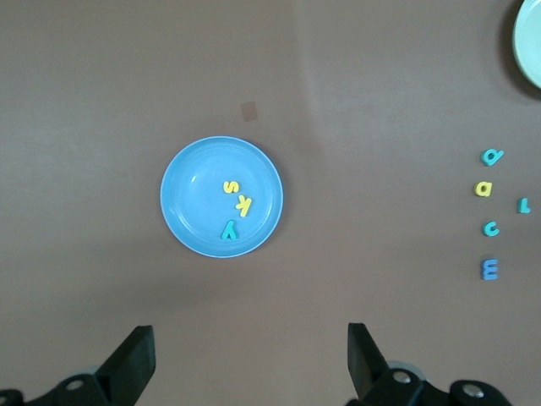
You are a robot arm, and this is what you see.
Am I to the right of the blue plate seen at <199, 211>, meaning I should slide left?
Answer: Yes.
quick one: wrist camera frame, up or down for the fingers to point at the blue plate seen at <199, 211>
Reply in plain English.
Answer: Go up to aim at the blue plate seen at <199, 211>.
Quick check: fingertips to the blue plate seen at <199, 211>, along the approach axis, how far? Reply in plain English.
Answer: I'd say 389 mm.
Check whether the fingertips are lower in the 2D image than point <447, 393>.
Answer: No.
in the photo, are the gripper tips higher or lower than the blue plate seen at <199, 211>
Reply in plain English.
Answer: The gripper tips are lower in the photo.
